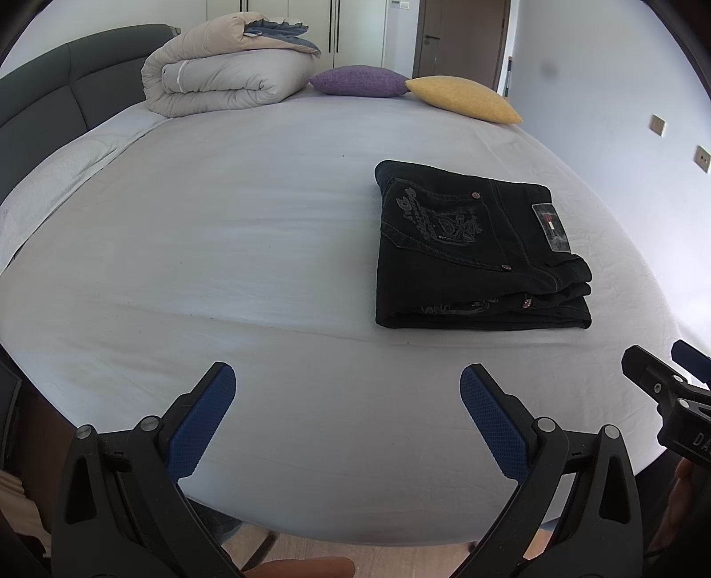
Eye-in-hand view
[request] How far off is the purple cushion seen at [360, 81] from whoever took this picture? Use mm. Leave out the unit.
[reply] 877
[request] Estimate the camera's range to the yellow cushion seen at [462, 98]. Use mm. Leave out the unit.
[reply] 761
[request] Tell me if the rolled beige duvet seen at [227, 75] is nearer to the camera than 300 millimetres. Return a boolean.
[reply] false
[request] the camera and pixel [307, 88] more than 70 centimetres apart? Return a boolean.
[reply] true
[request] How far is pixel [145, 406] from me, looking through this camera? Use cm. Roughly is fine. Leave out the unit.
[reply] 19
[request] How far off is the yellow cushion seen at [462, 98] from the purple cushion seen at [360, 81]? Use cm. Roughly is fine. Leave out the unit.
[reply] 40
